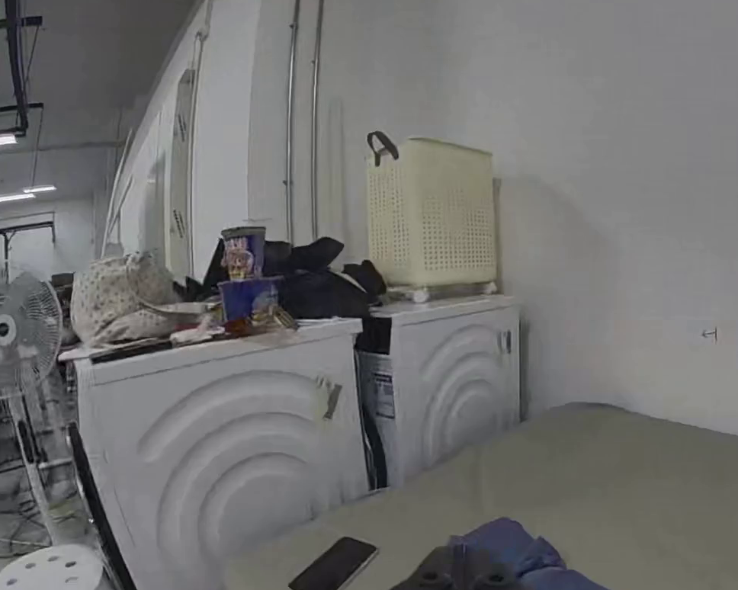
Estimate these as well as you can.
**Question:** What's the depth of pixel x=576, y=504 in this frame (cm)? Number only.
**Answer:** 64.6

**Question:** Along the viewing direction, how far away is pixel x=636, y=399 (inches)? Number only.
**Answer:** 44.2

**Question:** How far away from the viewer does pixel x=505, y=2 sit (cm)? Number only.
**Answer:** 144.5

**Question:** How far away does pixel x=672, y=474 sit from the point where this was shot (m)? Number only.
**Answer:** 0.686

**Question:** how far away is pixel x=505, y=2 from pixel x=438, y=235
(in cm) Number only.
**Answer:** 105.8

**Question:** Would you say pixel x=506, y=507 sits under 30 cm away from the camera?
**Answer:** no

